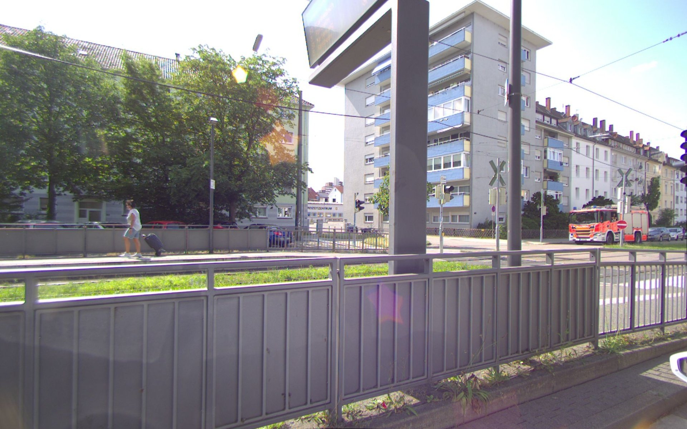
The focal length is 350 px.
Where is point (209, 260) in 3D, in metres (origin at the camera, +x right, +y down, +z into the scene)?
(-3.96, 1.21, 10.22)

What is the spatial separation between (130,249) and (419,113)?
38.4ft

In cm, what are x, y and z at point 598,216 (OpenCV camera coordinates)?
(1750, -6, 2440)

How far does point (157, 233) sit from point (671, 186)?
339 ft

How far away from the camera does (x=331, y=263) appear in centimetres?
1172

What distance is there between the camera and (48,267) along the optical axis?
8492 millimetres

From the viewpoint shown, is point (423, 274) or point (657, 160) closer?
point (423, 274)

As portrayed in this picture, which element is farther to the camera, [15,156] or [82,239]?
[15,156]

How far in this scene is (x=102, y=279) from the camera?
26.1 ft

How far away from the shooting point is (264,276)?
28.7 feet

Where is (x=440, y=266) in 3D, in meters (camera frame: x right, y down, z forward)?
(2.81, 1.43, 10.53)

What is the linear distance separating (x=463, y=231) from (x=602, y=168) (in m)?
38.5

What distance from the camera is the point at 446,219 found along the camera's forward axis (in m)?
38.9

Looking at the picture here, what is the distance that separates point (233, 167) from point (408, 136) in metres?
24.9

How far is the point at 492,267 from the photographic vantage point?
415 inches

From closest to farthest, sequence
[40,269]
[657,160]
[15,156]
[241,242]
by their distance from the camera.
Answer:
[40,269] → [241,242] → [15,156] → [657,160]

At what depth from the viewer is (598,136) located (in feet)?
199

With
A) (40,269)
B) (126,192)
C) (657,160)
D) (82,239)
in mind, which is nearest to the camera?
(40,269)

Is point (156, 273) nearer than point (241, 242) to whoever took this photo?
Yes

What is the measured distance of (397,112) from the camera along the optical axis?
8.28 ft

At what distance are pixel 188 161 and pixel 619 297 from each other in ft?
64.6

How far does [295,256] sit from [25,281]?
258 inches

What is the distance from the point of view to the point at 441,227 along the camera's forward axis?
3942 centimetres
